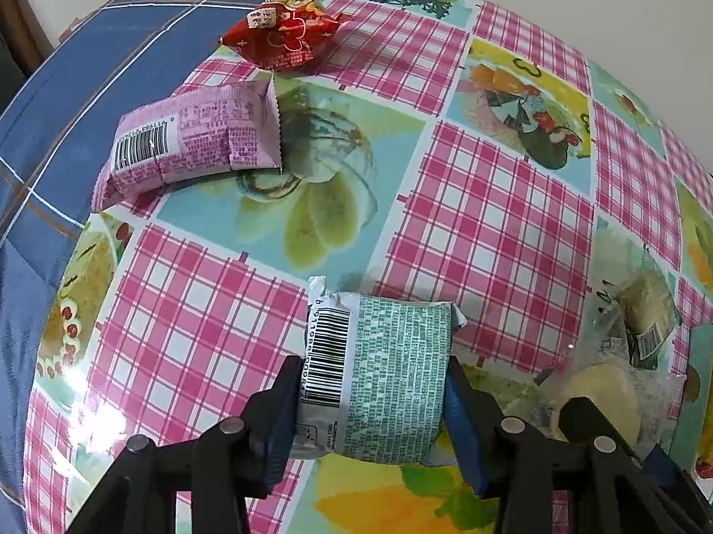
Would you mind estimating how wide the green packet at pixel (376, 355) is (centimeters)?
4.8 centimeters
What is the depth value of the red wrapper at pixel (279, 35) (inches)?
5.7 inches
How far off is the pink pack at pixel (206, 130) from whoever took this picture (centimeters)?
12.4 centimeters
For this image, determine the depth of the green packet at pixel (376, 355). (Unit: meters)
0.107 meters
